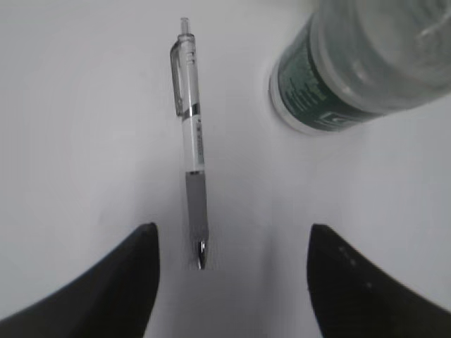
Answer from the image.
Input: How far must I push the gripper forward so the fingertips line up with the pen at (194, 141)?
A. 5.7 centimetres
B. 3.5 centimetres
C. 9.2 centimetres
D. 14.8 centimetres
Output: C
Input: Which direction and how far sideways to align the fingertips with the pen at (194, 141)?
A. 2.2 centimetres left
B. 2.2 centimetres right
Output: A
